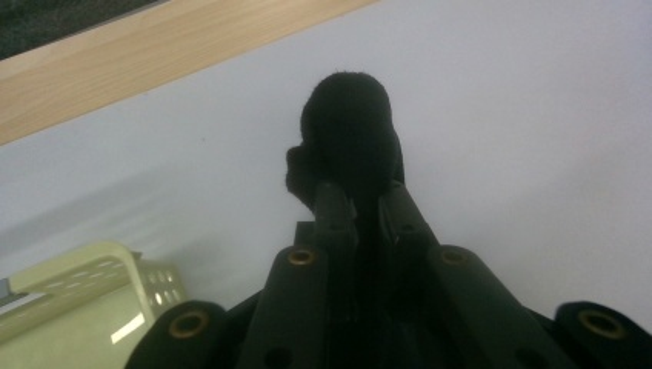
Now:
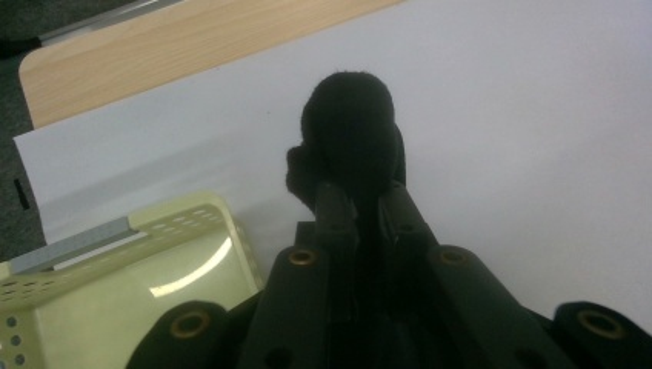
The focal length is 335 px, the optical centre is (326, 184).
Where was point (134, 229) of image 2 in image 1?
[18, 293]
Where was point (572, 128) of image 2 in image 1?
[536, 138]
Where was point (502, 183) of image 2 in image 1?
[464, 203]
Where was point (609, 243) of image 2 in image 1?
[583, 262]
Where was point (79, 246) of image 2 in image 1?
out of view
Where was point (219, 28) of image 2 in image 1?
[151, 49]
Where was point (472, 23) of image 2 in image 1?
[423, 32]
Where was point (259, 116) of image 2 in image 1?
[193, 143]
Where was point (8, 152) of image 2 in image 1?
out of view
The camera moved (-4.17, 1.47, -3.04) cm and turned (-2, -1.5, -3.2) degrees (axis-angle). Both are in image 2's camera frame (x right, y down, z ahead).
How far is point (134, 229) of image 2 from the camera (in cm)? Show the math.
Same point in image 1: (18, 293)
Lens distortion: small
With the camera's turn undone = (18, 293) rotated by (2, 1.5, 3.2) degrees = (32, 261)
Shift in x = 32 − 134 = -102 px
Pixels from centre = 32 − 326 = -294 px
Depth = (focal length × move right − pixels from centre × move ahead) ÷ shift = (335 × (-4.17) − (-294) × (-3.04)) ÷ (-102) = (-1396.95 − 893.76) ÷ (-102) = -2290.71 ÷ (-102) = 22.5 cm
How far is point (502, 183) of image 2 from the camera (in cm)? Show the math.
Same point in image 1: (464, 203)
Lens distortion: small
With the camera's turn undone = (464, 203) rotated by (2, 1.5, 3.2) degrees = (473, 199)
Shift in x = 473 − 502 = -29 px
Pixels from centre = 473 − 326 = 147 px
Depth = (focal length × move right − pixels from centre × move ahead) ÷ shift = (335 × (-4.17) − 147 × (-3.04)) ÷ (-29) = (-1396.95 − (-446.88)) ÷ (-29) = -950.07 ÷ (-29) = 32.8 cm
